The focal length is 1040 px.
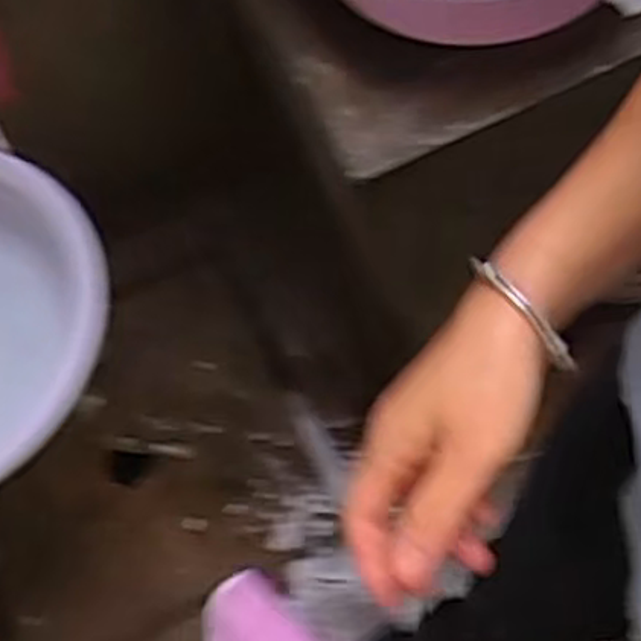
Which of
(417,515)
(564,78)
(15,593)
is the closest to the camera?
(417,515)

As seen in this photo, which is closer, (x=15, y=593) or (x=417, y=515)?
(x=417, y=515)

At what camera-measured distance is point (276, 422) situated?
5.473 ft

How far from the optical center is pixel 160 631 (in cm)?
149.8

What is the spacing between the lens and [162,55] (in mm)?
1262

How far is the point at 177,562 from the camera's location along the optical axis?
1532 millimetres

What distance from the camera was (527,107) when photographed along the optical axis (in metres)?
0.779

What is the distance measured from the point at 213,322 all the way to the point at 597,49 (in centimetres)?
93.0

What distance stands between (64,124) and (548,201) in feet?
3.389

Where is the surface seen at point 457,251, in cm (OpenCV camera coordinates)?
(12.6, -6.3, 95.1)

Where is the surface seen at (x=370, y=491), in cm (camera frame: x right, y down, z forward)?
(2.2, 7.3, 46.4)

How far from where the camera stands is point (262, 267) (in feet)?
5.503

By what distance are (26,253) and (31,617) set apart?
640 mm

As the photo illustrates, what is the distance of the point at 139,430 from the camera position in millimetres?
1609

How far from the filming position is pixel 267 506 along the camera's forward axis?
5.115 ft

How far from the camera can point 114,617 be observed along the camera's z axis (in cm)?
150.3

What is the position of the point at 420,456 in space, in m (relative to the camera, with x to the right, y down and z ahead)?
(0.043, 0.057, 0.452)

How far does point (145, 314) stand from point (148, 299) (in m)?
0.023

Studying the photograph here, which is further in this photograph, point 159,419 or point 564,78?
point 159,419

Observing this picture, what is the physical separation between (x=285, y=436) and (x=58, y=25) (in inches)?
26.85

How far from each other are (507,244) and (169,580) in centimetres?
117.4

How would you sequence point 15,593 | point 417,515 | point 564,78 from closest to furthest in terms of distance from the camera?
point 417,515, point 564,78, point 15,593

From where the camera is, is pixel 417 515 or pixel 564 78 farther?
pixel 564 78
